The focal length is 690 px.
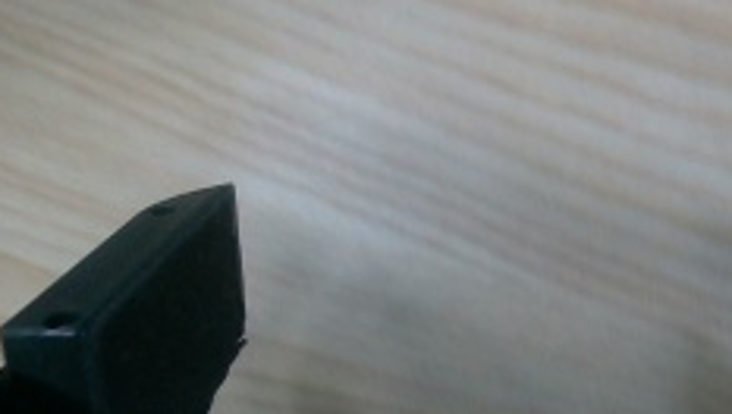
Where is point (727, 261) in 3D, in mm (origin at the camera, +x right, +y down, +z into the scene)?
(63, 10, 113)

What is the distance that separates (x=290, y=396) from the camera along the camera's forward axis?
4.50 inches

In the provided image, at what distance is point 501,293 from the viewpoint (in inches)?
4.60

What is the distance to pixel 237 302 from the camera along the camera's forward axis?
93 millimetres

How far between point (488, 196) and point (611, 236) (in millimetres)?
23

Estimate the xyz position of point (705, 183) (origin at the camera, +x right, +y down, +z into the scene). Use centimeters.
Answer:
(6.3, -0.4, 12.0)

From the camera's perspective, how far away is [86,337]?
0.064 metres

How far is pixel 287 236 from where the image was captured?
128 mm

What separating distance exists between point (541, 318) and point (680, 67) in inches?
2.45

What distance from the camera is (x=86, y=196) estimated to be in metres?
0.140

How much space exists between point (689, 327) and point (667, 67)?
56mm

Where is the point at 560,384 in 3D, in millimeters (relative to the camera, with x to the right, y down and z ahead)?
(32, 29, 108)

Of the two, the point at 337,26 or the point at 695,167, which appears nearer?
the point at 695,167

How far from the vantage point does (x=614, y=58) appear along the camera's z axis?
0.448 ft

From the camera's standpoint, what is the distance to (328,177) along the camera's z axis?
13.3 cm

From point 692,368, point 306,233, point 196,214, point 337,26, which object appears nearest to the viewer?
point 196,214

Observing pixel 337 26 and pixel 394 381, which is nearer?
pixel 394 381

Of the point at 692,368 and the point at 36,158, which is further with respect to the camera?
the point at 36,158

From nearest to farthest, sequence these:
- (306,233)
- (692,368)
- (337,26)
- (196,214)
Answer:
(196,214)
(692,368)
(306,233)
(337,26)

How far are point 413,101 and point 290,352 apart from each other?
0.055 metres

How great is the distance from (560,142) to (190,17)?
8.8 cm

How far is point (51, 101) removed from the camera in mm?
153

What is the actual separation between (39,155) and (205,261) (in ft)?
0.259
